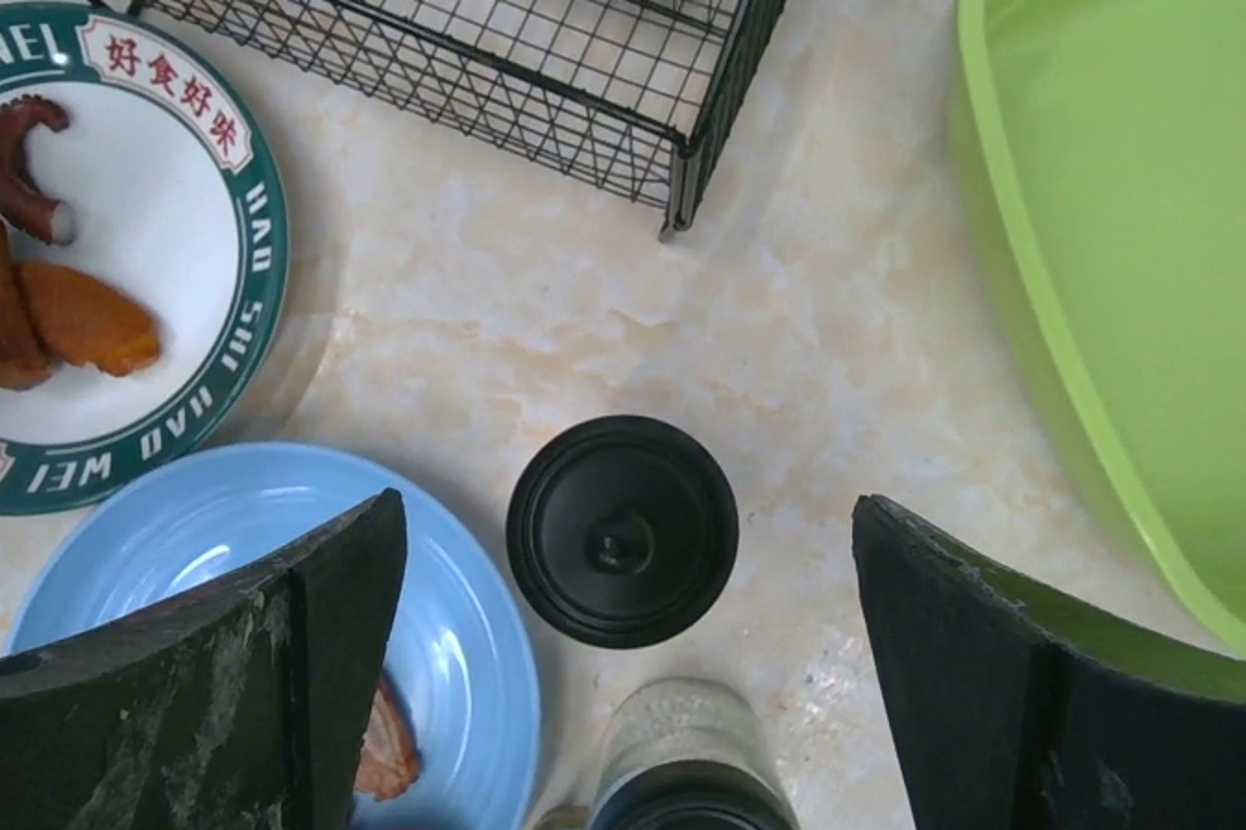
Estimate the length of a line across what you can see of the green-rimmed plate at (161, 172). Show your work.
True span ≈ 19.5 cm
Edge pixels: (76, 6), (76, 505)
Apparent span = 505 - 6 = 499 px
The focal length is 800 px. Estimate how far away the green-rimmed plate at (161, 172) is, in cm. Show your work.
Depth = focal length × true span / apparent span = 800 × 19.5 / 499 = 31.3 cm
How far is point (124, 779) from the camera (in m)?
0.067
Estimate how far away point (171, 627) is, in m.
0.084
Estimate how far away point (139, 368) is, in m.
0.314
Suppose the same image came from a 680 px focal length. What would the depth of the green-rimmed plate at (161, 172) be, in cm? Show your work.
Depth = focal length × true span / apparent span = 680 × 19.5 / 499 = 26.6 cm
